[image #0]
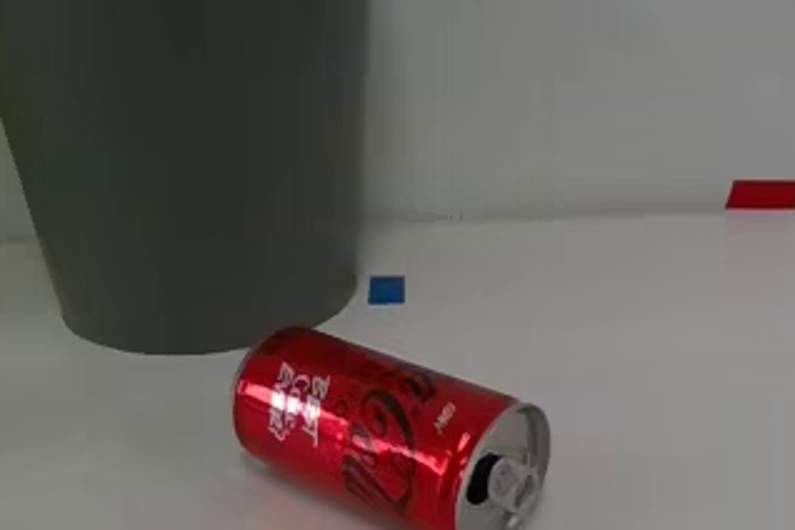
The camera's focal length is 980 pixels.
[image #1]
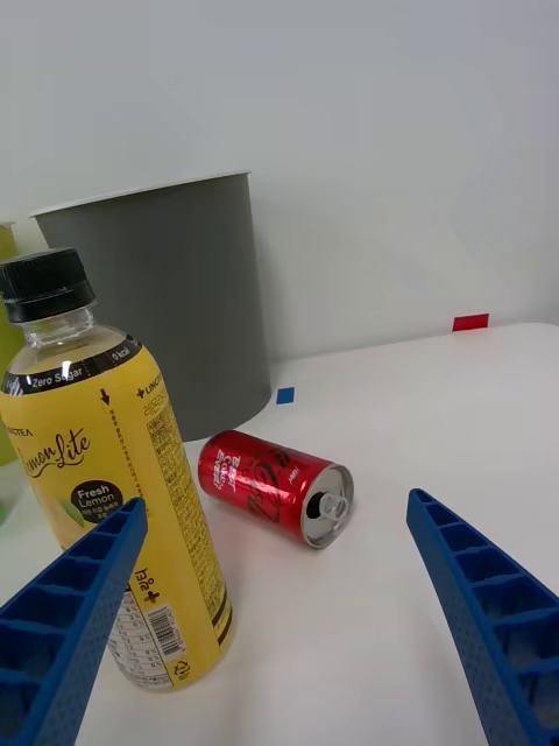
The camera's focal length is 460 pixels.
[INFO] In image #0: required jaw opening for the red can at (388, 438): 51 mm.
